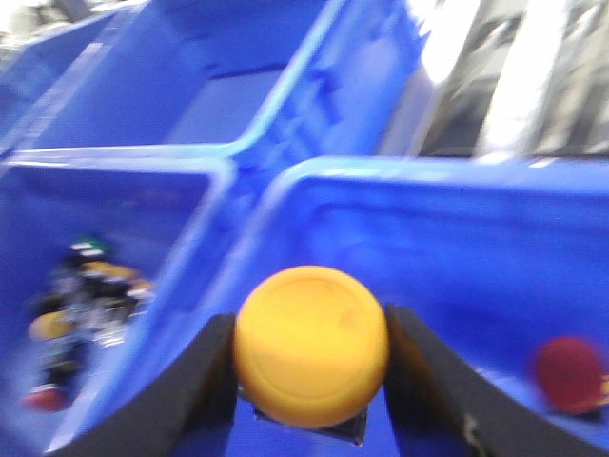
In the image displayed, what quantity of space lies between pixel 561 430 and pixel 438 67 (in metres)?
0.503

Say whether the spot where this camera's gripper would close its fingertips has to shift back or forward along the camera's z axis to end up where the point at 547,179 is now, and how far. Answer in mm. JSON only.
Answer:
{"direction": "forward", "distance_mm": 80}

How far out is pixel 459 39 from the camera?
0.535m

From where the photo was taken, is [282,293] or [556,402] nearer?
[282,293]

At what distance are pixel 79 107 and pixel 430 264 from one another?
513 millimetres

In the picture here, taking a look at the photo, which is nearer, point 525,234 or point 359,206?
point 525,234

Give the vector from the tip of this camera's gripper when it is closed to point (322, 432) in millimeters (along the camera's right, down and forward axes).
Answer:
(3, 29, 17)

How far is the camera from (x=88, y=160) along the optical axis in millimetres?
430

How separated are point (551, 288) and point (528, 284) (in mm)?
12

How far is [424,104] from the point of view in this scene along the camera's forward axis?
19.47 inches

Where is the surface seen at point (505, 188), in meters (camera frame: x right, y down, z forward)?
(0.088, -0.013, 0.208)

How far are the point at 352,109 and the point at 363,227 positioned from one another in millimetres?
163

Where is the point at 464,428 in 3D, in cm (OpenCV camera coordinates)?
(2.2, 2.9, 6.6)

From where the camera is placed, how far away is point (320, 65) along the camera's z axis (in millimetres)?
366

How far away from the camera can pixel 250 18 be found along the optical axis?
24.20 inches

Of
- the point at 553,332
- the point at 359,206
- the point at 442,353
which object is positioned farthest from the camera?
the point at 553,332

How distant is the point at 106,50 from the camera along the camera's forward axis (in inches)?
24.78

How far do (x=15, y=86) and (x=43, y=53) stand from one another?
0.267 feet

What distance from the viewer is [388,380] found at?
8.3 centimetres

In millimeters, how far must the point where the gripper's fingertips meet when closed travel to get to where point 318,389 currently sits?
22

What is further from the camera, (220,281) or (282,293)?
(220,281)

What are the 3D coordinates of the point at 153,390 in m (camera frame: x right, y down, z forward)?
(-0.026, 0.029, 0.079)

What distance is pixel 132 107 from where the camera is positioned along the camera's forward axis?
2.168 ft

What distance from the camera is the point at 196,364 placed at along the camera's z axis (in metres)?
0.088

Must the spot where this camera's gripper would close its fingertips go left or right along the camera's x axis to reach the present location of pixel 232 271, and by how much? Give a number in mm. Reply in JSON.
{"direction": "left", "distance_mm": 43}

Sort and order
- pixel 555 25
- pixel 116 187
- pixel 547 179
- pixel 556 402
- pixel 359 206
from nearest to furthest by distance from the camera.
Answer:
pixel 547 179
pixel 556 402
pixel 359 206
pixel 116 187
pixel 555 25

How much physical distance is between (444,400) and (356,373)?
1.01 inches
